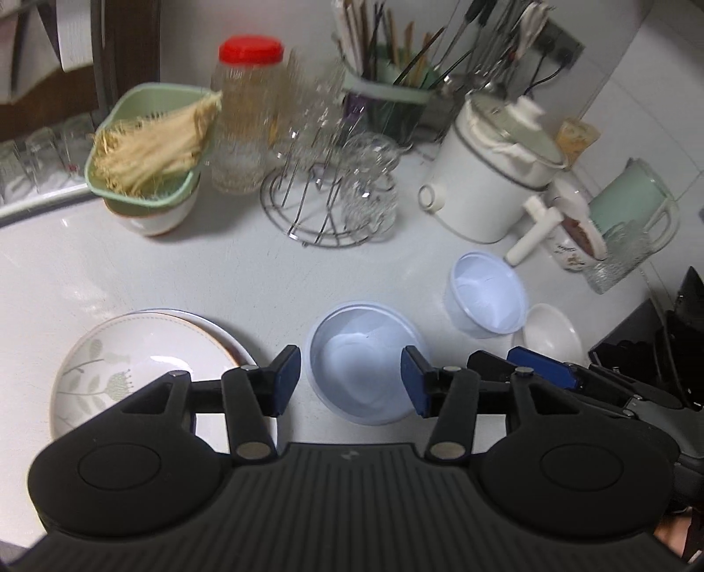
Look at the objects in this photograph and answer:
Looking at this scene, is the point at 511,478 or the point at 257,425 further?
the point at 257,425

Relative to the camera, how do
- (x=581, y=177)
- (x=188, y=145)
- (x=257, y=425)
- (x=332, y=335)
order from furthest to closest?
1. (x=581, y=177)
2. (x=332, y=335)
3. (x=188, y=145)
4. (x=257, y=425)

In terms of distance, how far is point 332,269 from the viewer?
385 mm

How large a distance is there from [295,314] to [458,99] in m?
0.503

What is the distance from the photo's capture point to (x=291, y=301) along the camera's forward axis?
1.135 feet

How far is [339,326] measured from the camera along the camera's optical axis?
33.5cm

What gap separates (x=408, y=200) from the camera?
1.635 feet

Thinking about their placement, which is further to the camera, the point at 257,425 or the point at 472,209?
the point at 472,209

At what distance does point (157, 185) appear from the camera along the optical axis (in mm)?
274

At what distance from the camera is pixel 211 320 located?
308mm

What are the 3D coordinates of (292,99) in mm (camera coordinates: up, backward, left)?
(216, -359, 73)

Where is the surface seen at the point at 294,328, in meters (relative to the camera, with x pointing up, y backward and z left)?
(-0.053, -0.330, 0.059)

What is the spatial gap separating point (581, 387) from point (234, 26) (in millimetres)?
577

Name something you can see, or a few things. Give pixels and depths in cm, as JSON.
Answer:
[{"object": "large pale blue plastic bowl", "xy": [352, 343], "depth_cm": 33.9}, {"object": "white bowl", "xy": [550, 341], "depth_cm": 40.5}, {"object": "red-lidded jar", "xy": [247, 123], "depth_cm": 34.0}, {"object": "smaller pale blue bowl", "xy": [486, 295], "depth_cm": 43.3}, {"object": "white lidded cooker", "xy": [484, 185], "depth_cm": 40.1}, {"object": "white counter", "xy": [176, 273], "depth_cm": 32.3}]

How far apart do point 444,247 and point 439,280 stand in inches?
2.54

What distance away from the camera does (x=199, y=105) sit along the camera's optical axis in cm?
24.9

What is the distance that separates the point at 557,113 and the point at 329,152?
754 mm

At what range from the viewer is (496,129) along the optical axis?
1.144ft
